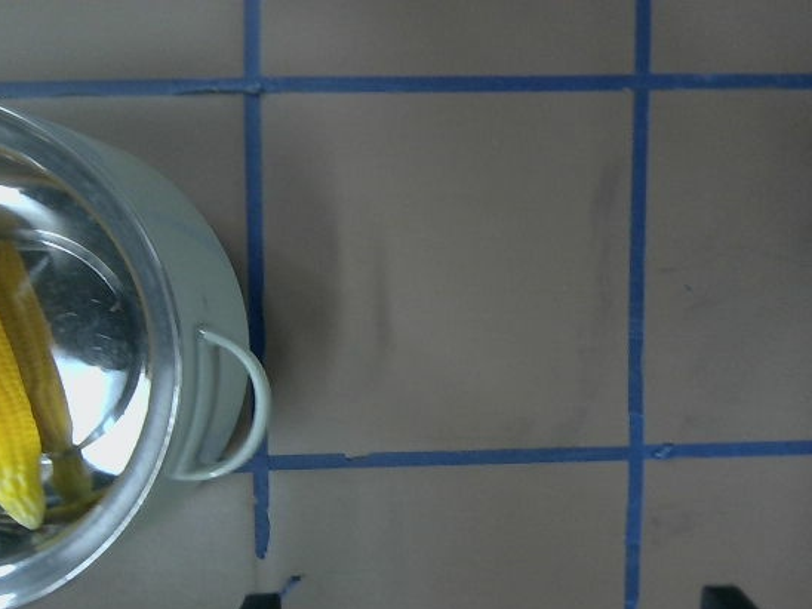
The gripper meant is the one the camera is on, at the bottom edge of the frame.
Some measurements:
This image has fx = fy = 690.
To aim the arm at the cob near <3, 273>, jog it 25.5 centimeters left and 8.1 centimeters up.
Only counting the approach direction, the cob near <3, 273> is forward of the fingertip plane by 22.9 centimeters.
